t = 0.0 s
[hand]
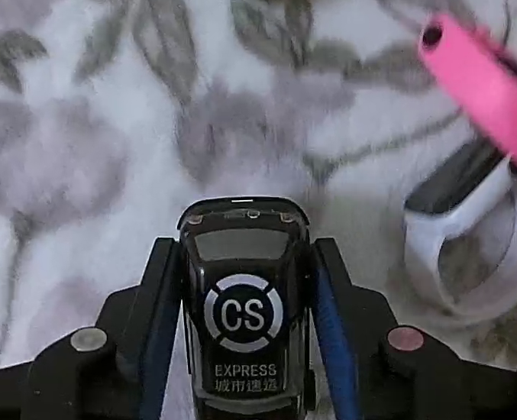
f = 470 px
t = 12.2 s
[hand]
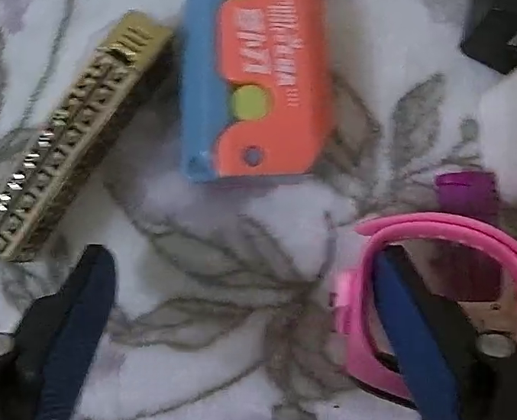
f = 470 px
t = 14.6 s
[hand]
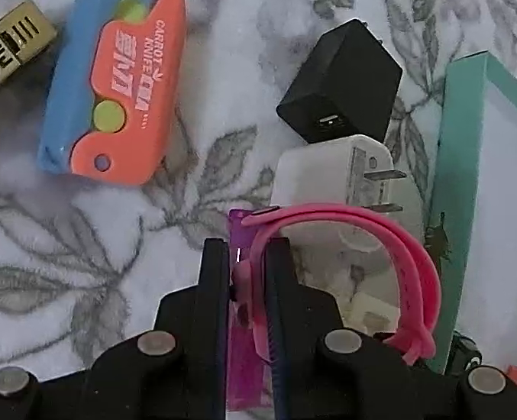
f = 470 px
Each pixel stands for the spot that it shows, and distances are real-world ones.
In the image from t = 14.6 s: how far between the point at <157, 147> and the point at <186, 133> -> The point at <186, 133> lies at a distance from the point at <157, 147> of about 3.1 cm.
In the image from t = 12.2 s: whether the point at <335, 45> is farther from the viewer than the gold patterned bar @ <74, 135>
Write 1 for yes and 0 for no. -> 1
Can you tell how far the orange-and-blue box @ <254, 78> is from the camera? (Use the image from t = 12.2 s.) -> Looking through the camera, the orange-and-blue box @ <254, 78> is about 12.4 cm away.
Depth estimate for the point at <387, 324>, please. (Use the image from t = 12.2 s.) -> The photo places the point at <387, 324> at a depth of 10.8 cm.
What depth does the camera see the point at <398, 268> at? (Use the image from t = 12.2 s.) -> The photo places the point at <398, 268> at a depth of 10.7 cm.
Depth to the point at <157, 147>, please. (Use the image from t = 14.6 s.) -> Measured from the camera, the point at <157, 147> is 14.7 cm away.
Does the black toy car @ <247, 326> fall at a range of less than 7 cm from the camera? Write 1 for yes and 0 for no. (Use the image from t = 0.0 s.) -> 0
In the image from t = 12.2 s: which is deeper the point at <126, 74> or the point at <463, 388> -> Of the point at <126, 74> and the point at <463, 388>, the one sitting further away is the point at <126, 74>.
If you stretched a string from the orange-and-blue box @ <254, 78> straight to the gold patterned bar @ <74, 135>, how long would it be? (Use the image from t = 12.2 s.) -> The gold patterned bar @ <74, 135> lies at a distance from the orange-and-blue box @ <254, 78> of about 5.2 cm.
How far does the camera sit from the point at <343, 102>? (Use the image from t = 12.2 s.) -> The z-distance from the camera to the point at <343, 102> is 14.6 cm.
